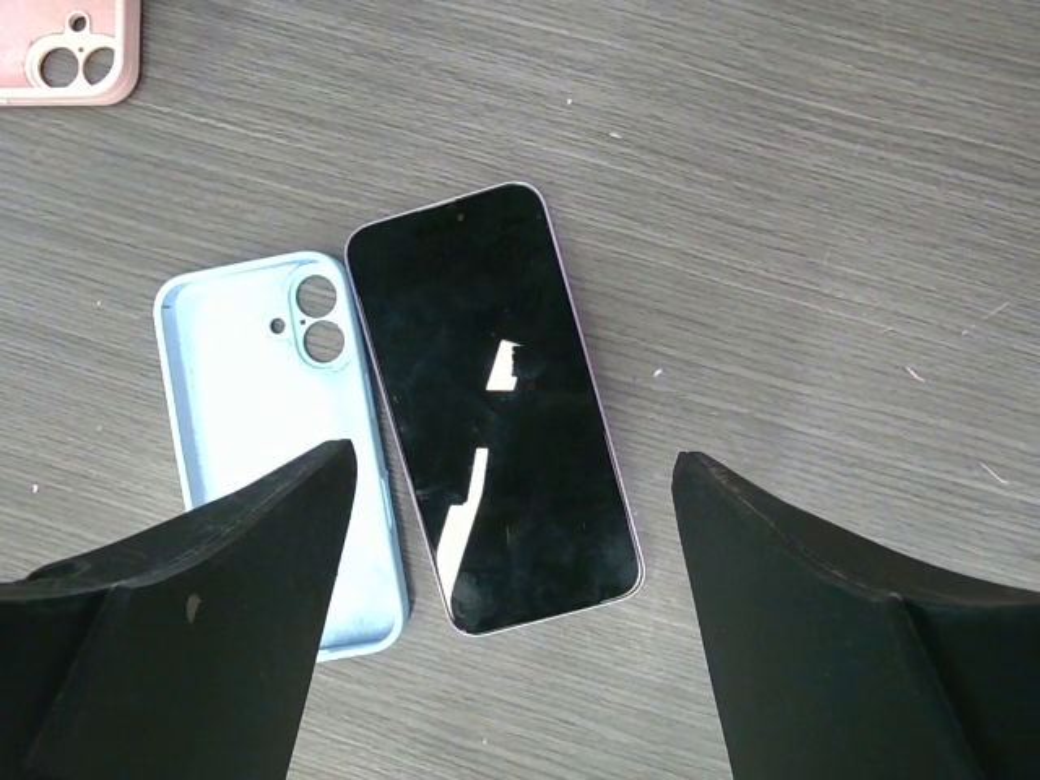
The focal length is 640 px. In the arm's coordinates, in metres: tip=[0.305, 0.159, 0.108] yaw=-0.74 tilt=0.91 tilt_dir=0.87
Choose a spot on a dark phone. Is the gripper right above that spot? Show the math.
Dark phone: at (460, 283)
Spot straight below the gripper: (527, 445)
Gap right in the picture ≈ -0.026 m
Gap up in the picture ≈ 0.059 m
Picture right, in the arm's axes = (cos(yaw), sin(yaw)) = (cos(-0.74), sin(-0.74)) = (0.738, -0.674)
Picture up, in the arm's axes = (-sin(yaw), cos(yaw)) = (0.674, 0.738)
Move = gap right · picture right + gap up · picture up = -0.026 · (0.738, -0.674) + 0.059 · (0.674, 0.738) = (0.021, 0.061) m
Target = tip + move = (0.305, 0.159) + (0.021, 0.061) = (0.326, 0.220) m
Length of the move = √(0.021² + 0.061²) = 0.065 m
Lined up (within 0.02 m)? 0.065 ≥ 0.02, so no
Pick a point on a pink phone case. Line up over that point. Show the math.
Pink phone case: at (38, 28)
Spot straight below the gripper: (527, 445)
Gap right in the picture ≈ -0.191 m
Gap up in the picture ≈ 0.160 m
Picture right, in the arm's axes = (cos(yaw), sin(yaw)) = (cos(-0.74), sin(-0.74)) = (0.738, -0.674)
Picture up, in the arm's axes = (-sin(yaw), cos(yaw)) = (0.674, 0.738)
Move = gap right · picture right + gap up · picture up = -0.191 · (0.738, -0.674) + 0.160 · (0.674, 0.738) = (-0.033, 0.247) m
Target = tip + move = (0.305, 0.159) + (-0.033, 0.247) = (0.272, 0.406) m
Length of the move = √((-0.033)² + 0.247²) = 0.249 m
Lined up to begin with (within 0.02 m)? 0.249 ≥ 0.02, so no
